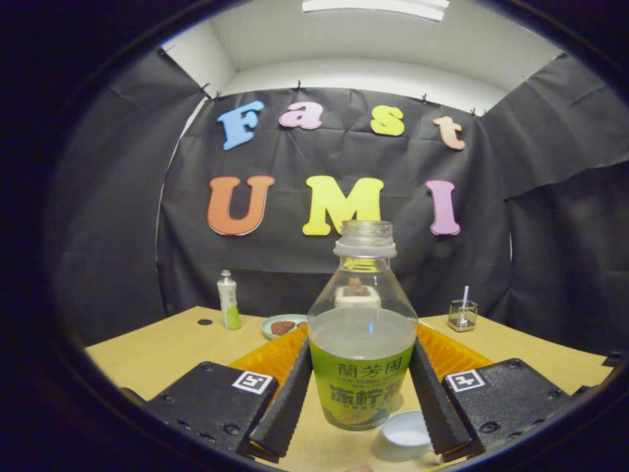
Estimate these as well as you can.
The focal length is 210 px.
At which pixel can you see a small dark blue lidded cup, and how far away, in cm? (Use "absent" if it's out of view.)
absent

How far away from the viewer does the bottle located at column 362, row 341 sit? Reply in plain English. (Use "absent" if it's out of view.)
The distance from the camera to the bottle located at column 362, row 341 is 8.8 centimeters.

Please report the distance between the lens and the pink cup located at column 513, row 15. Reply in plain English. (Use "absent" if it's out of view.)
absent

